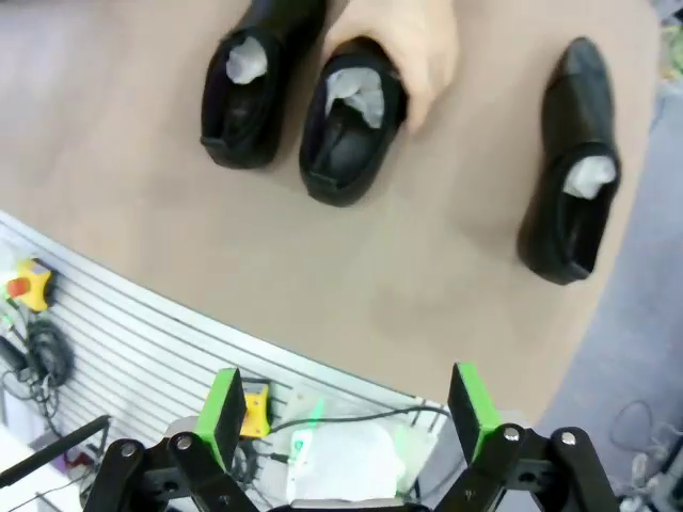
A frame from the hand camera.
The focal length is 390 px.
**Question:** How far do you reckon the yellow button box seen at (x=27, y=283) is from the surface at (x=236, y=348) (millimeters)?
**Answer:** 438

**Question:** Could you estimate how far the yellow button box seen at (x=27, y=283) is from the camera (millimeters)?
**Answer:** 558

**Question:** Which has more distance from the camera: the surface at (x=662, y=145) or the surface at (x=199, y=268)?
**Answer:** surface at (x=662, y=145)

**Question:** Which is more close to camera, the surface at (x=361, y=24) or the surface at (x=236, y=348)?
**Answer:** surface at (x=361, y=24)

**Question:** depth check: the surface at (x=25, y=255) beyond the surface at (x=655, y=202)? Write 1 for yes and 0 for no.
**Answer:** 0

**Question:** At what distance from the camera does the surface at (x=314, y=212) appear (millimeters)?
**Answer:** 404

